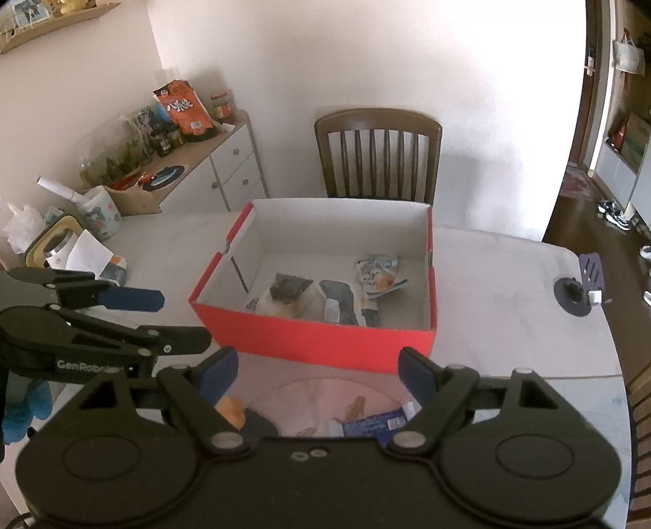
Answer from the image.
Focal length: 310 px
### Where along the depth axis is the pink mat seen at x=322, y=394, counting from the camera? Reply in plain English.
It's roughly 13.1 inches from the lens.

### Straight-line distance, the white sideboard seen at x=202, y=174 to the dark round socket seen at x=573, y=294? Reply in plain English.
I get 37.4 inches.

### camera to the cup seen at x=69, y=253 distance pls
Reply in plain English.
About 17.8 inches.

